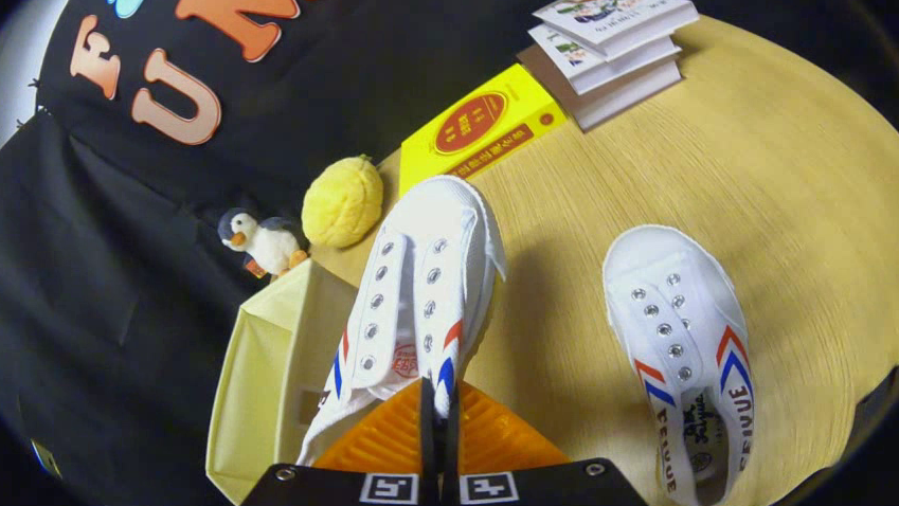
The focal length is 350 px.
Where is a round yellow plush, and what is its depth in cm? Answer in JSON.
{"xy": [344, 197], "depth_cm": 53.4}
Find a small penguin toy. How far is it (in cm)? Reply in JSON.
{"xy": [264, 239], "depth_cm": 69.1}
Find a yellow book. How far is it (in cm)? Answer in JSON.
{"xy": [508, 112], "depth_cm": 43.2}
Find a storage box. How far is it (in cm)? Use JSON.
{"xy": [273, 335], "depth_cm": 39.4}
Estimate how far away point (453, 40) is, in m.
0.583
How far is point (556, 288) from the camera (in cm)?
29.4
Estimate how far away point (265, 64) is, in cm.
61.0
